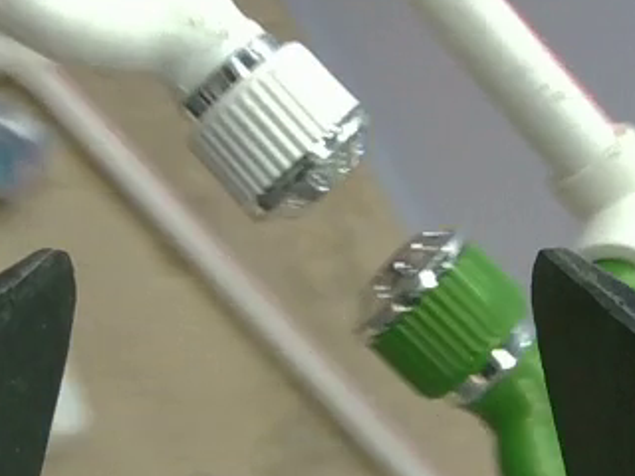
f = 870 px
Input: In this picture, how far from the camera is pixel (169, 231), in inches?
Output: 25.7in.
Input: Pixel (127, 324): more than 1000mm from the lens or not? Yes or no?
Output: No.
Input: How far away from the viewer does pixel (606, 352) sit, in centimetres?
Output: 11.4cm.
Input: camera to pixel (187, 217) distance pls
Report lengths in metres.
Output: 0.656m.
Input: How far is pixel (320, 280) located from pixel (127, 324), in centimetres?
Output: 20.2cm.
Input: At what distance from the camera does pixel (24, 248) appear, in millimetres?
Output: 579mm.
